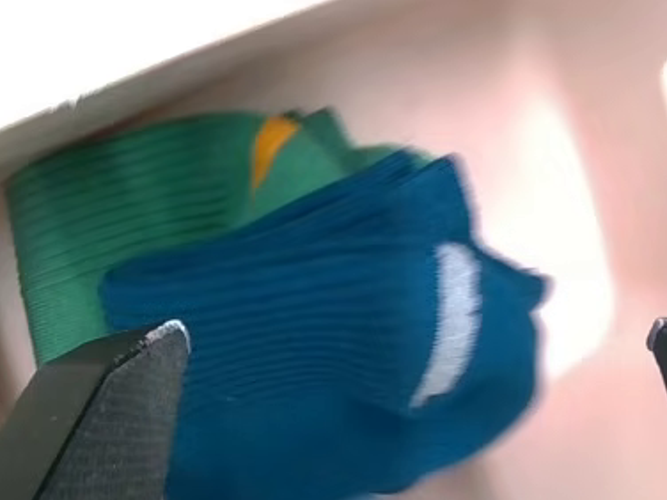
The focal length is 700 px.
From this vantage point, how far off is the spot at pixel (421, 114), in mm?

229 millimeters or so.

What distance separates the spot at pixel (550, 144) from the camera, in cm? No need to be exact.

Approximately 25 centimeters.

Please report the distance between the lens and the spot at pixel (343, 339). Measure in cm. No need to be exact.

It's about 17 centimeters away.

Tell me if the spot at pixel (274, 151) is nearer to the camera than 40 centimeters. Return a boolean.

True

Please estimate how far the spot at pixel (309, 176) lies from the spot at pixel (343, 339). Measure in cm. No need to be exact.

roughly 5 centimeters

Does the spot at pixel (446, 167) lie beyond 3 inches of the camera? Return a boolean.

True

